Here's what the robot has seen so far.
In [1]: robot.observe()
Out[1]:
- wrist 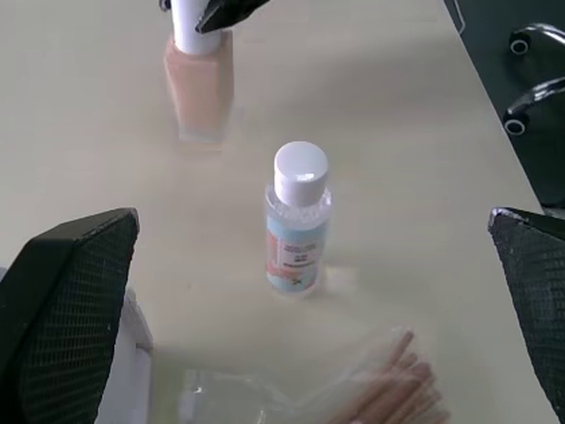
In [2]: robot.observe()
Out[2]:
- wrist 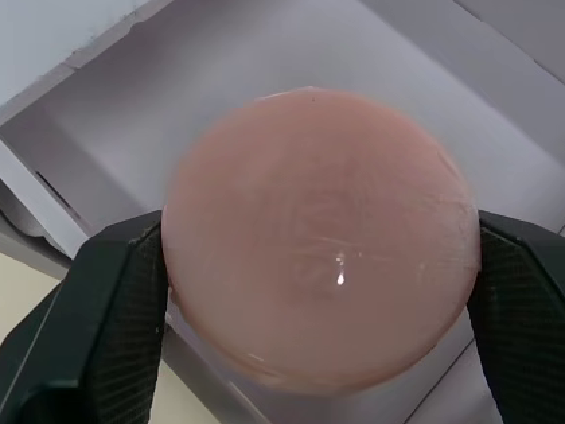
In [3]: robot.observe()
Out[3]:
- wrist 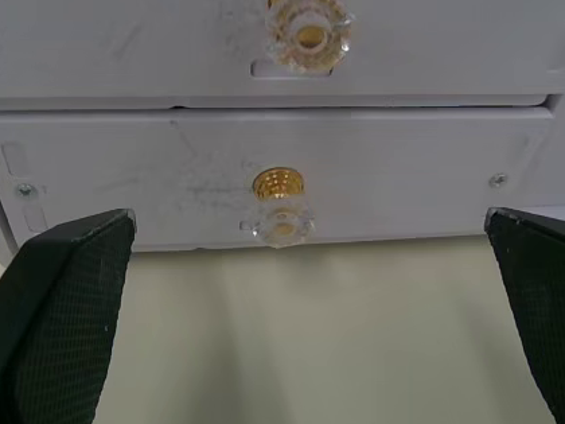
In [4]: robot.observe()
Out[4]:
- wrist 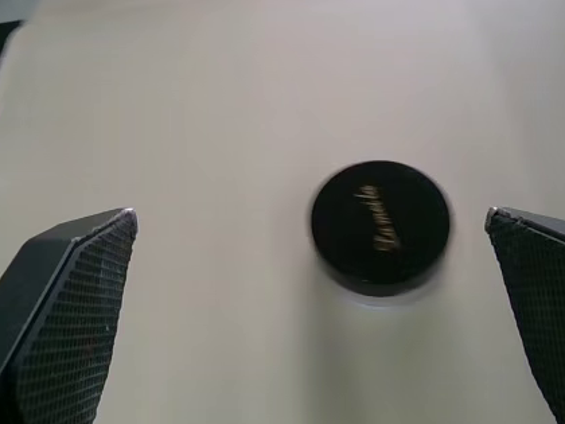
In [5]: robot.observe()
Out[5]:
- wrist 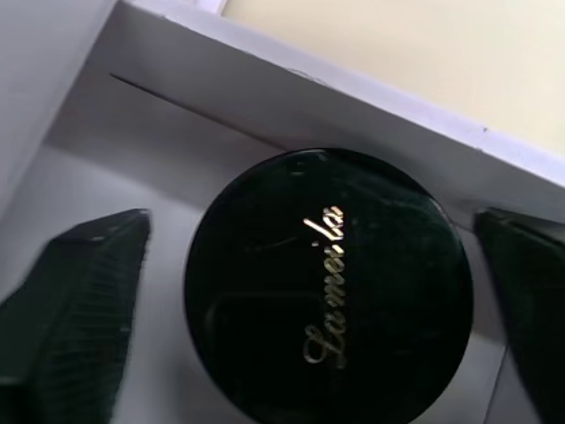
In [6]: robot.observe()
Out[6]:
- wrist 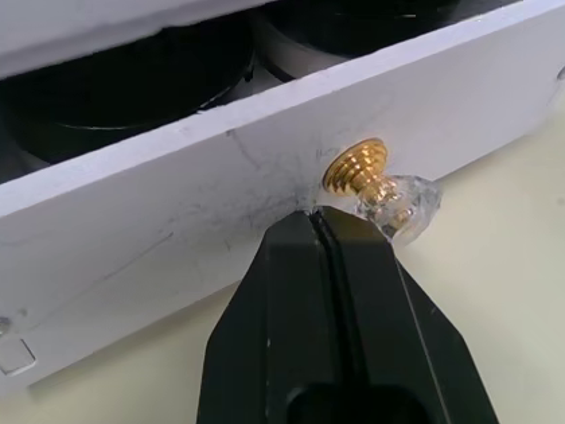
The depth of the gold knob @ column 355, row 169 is 9.4 cm.
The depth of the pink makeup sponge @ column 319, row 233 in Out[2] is 8.7 cm.
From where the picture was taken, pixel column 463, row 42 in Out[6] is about 8.6 cm away.
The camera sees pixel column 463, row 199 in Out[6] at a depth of 14.0 cm.
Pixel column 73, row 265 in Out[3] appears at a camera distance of 7.1 cm.
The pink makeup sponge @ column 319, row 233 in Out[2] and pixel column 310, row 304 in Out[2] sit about 1.1 cm from each other.
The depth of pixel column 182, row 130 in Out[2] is 14.4 cm.
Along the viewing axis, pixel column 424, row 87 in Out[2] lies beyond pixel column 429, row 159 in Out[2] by 6.3 cm.
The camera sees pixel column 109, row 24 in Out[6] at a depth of 7.0 cm.
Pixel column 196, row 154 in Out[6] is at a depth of 7.1 cm.
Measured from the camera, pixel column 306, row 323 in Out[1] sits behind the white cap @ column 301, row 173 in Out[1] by 6.5 cm.
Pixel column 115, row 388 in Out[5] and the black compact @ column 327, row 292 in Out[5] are 3.3 cm apart.
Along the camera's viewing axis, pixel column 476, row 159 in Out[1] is 34.9 cm out.
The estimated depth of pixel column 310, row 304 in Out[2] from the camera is 8.4 cm.
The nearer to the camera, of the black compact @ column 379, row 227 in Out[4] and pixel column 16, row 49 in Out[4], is the black compact @ column 379, row 227 in Out[4].
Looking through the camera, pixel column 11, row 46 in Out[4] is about 33.5 cm away.
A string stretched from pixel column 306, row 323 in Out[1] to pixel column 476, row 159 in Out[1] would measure 16.0 cm.
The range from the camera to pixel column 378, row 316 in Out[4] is 19.9 cm.
